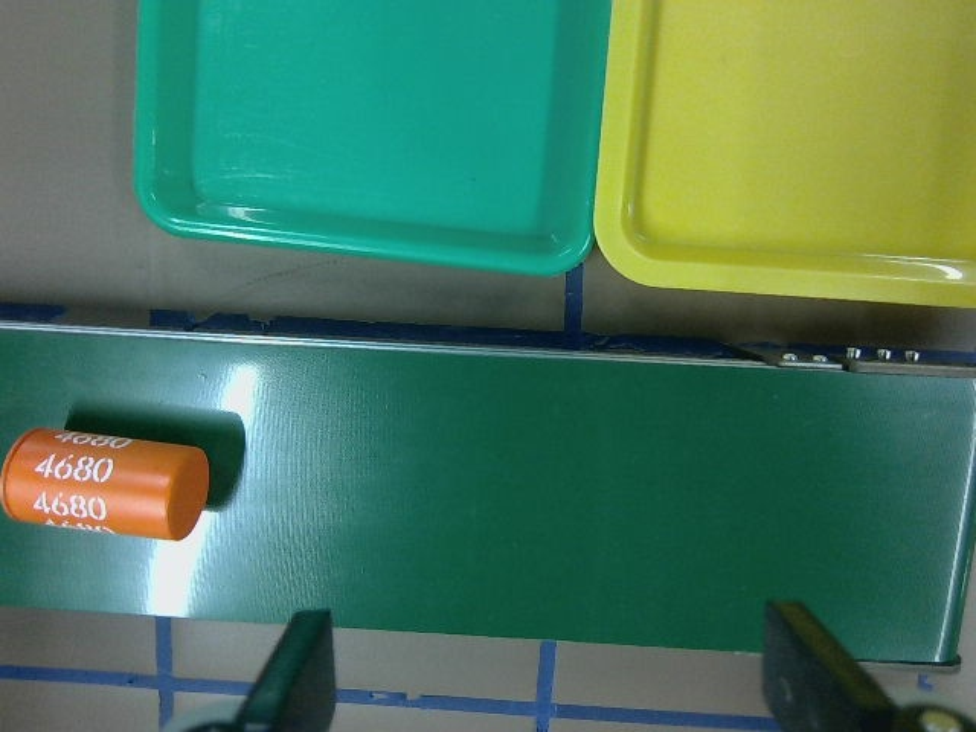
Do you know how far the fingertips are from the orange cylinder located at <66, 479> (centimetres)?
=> Approximately 26.6 cm
